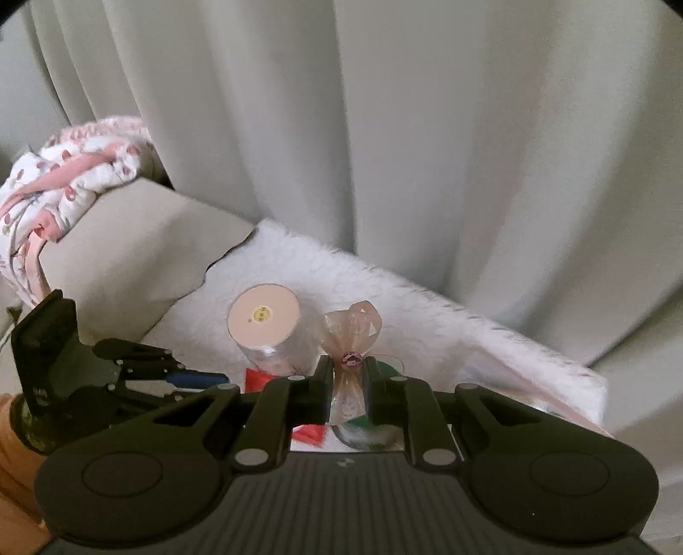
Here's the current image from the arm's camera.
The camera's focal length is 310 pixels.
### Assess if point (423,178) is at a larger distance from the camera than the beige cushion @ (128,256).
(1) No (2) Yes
1

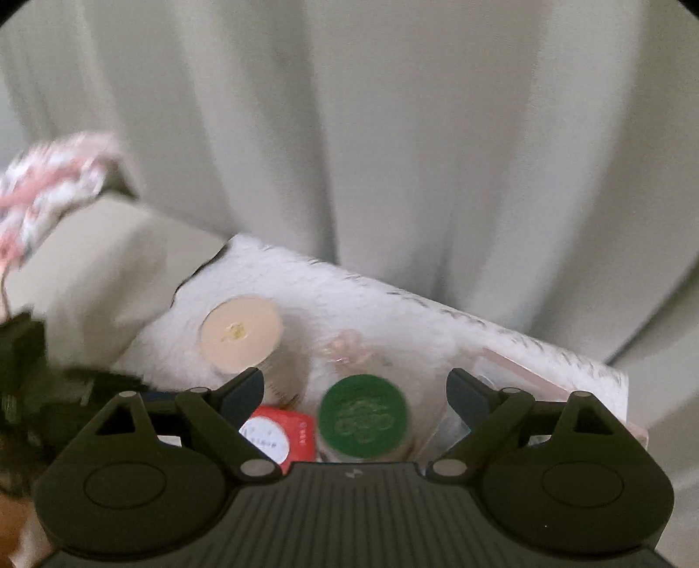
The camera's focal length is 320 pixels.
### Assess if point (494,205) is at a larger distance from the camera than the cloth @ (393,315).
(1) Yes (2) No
2

